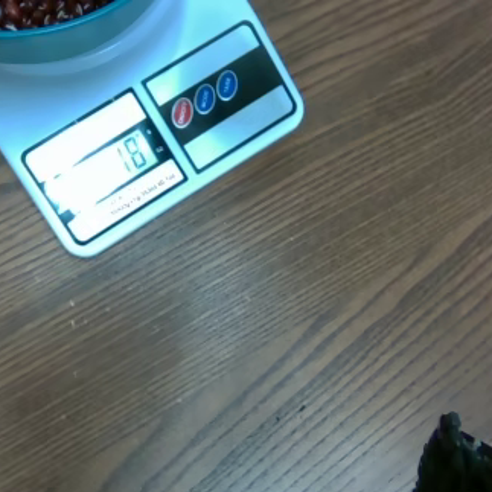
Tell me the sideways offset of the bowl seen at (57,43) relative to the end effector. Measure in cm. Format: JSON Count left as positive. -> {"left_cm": 5.7}
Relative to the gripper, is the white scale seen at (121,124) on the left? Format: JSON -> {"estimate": true}
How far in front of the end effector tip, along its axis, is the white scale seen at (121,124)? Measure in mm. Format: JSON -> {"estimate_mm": 194}
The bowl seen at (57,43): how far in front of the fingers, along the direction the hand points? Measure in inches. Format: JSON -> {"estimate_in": 6.2}
